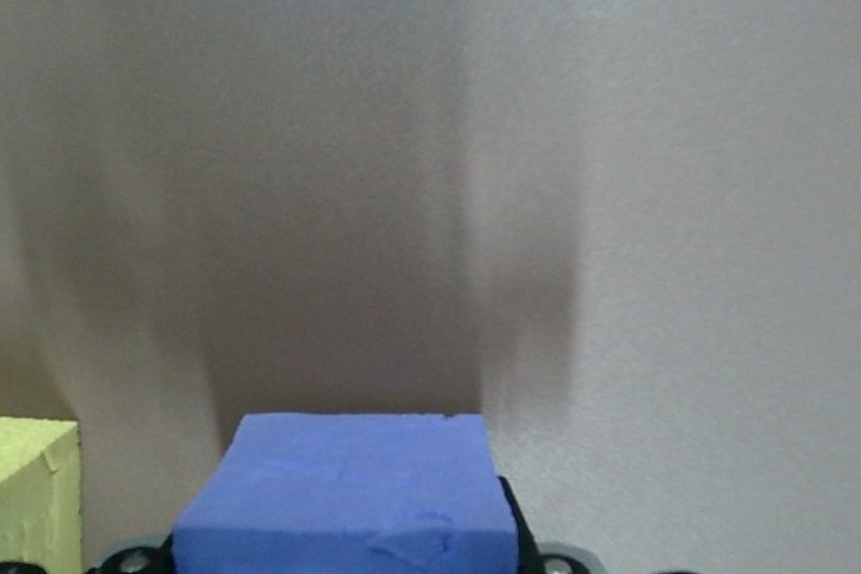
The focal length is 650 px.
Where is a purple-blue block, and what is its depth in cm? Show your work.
Pixel: (348, 541)
Opposite edges: (174, 544), (515, 544)
Span in the image = 515 - 174 = 341 px
Real span ≈ 6.0 cm
Distance from the camera = focal length · real span / span in the image = 650 · 6.0 / 341 = 11.4 cm
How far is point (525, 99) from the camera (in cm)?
15.9
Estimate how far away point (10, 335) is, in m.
0.18
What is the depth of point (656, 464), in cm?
17.4
